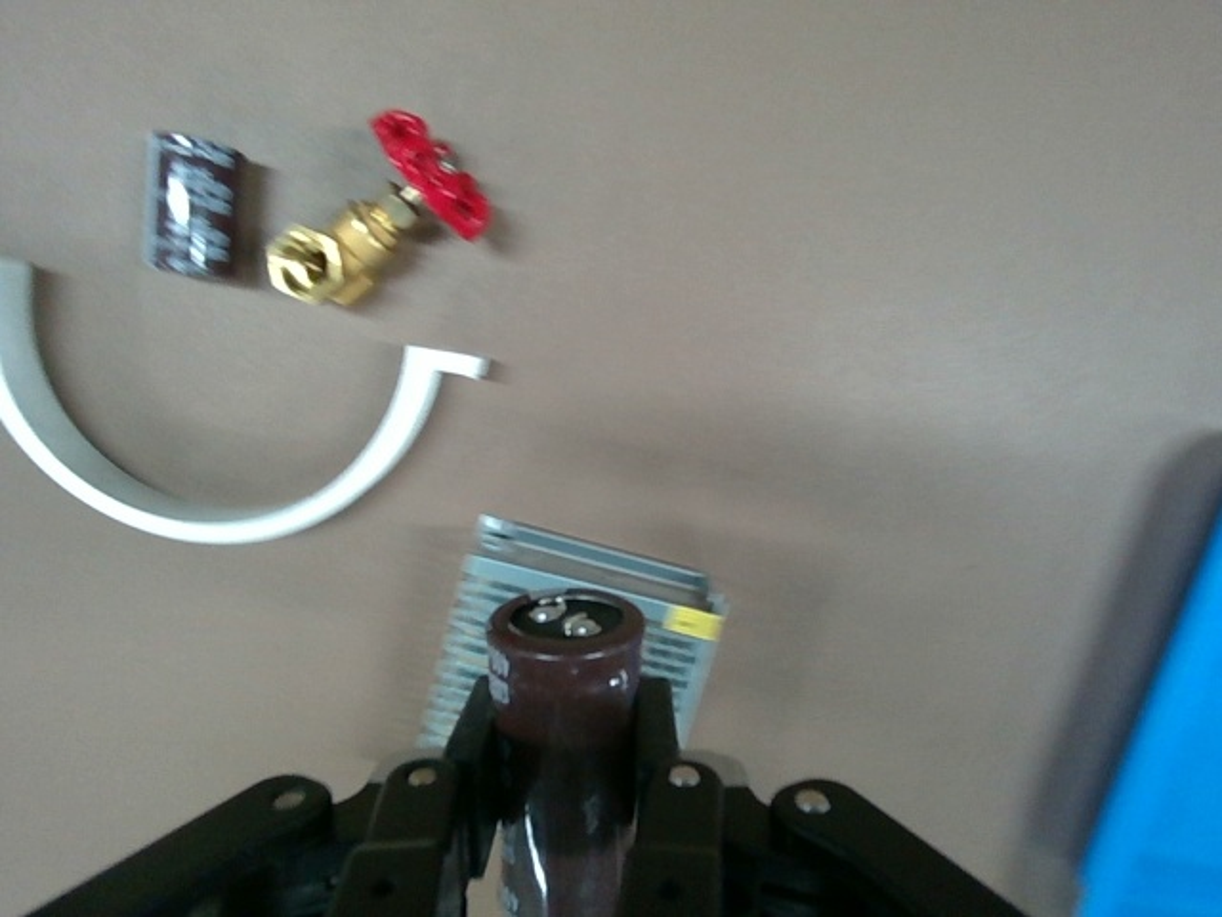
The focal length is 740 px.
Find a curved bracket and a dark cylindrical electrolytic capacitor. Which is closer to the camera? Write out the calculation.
Curved bracket: pixel (35, 419), depth ≈ 27.3 cm
Dark cylindrical electrolytic capacitor: pixel (562, 648), depth ≈ 13.0 cm
Depths: 13.0 < 27.3
Closer: dark cylindrical electrolytic capacitor
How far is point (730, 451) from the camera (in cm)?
31.4
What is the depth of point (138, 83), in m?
0.272
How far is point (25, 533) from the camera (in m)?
0.296
